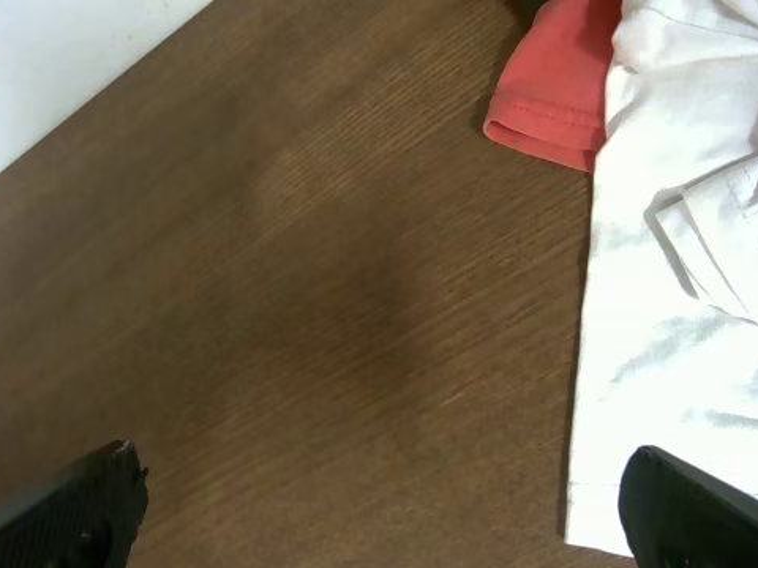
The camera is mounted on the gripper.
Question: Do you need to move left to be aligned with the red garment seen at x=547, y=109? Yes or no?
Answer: no

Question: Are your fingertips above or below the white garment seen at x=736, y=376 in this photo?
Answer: The fingertips appear below the white garment seen at x=736, y=376 in the photo.

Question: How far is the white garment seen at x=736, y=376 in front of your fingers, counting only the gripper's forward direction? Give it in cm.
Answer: Looks like 7 cm.

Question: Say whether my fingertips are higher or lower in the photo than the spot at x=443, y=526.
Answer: In the photo, the fingertips appear higher than the spot at x=443, y=526.

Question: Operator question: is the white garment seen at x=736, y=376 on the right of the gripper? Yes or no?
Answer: yes

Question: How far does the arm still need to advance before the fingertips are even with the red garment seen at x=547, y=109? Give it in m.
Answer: Roughly 0.14 m.

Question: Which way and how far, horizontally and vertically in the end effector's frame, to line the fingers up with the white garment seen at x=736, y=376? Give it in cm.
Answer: It's 12 cm right and 3 cm down in the gripper's frame.

